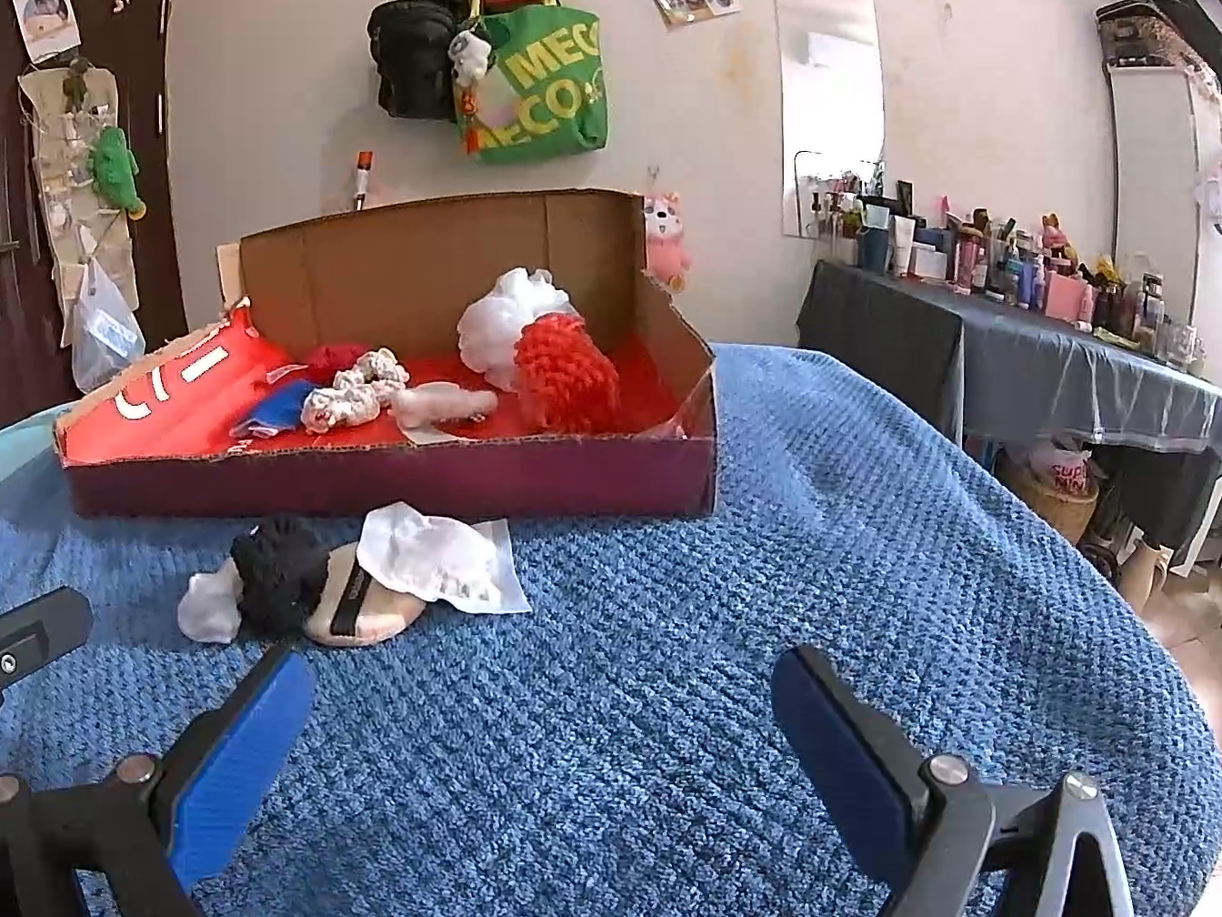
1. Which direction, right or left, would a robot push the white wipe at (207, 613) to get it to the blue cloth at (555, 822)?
Right.
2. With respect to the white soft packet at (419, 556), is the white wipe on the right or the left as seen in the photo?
Left.
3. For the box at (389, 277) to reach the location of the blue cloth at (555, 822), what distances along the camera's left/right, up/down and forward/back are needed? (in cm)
Right 13.0 centimetres, down 25.9 centimetres and back 31.2 centimetres.
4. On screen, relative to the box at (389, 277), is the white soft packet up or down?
Down.
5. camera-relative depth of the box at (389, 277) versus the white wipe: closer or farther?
Farther.
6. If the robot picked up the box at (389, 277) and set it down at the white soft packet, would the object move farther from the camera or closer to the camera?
Closer.
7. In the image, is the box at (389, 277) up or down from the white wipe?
Up.
